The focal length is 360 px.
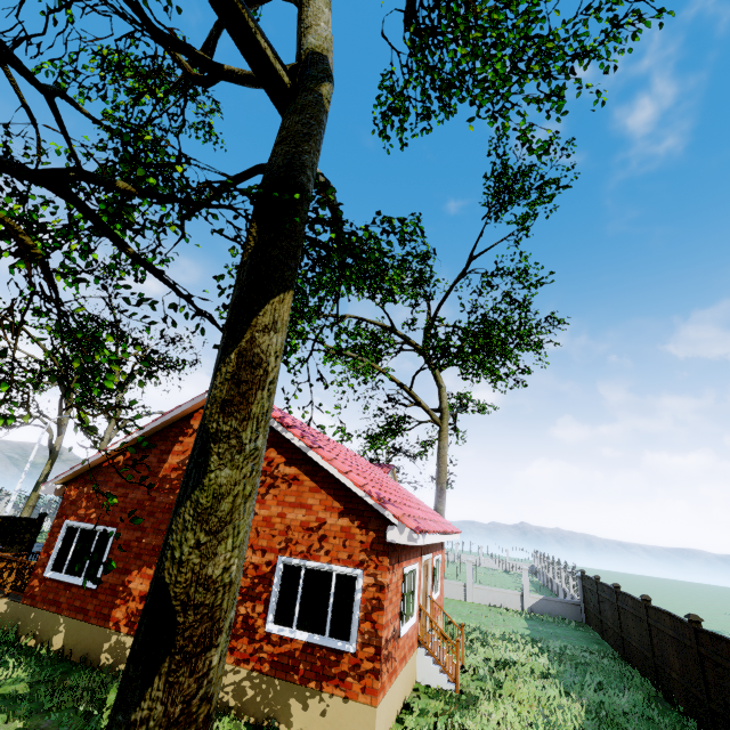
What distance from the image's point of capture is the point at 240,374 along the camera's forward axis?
12.3ft

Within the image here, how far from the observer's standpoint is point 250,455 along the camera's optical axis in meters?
3.66

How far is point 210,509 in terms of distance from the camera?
3324 mm

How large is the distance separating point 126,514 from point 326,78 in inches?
442

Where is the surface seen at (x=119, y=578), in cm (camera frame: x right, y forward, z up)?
(-618, 918, -538)

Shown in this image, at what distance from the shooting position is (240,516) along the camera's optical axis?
3496mm

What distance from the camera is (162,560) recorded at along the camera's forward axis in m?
3.25

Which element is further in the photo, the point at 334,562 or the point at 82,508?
the point at 82,508

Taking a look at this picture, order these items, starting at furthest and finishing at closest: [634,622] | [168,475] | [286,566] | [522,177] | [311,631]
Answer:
[522,177]
[634,622]
[168,475]
[286,566]
[311,631]

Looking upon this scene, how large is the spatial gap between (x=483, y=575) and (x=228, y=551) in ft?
131

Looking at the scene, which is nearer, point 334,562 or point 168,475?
point 334,562

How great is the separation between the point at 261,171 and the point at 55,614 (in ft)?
39.4

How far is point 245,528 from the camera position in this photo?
11.7ft

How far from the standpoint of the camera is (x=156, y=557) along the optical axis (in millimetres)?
9102

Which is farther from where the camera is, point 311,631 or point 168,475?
point 168,475

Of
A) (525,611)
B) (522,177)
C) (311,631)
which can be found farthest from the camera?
(522,177)

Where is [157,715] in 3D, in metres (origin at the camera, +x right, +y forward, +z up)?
(-1.61, 2.84, -2.73)

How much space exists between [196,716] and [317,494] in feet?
18.0

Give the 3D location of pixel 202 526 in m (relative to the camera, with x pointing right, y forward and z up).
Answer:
(-1.46, 3.28, -1.45)

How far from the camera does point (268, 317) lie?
13.3 ft

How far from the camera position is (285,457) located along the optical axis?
29.9ft

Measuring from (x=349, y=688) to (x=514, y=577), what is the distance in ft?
129

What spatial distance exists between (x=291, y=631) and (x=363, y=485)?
322 centimetres
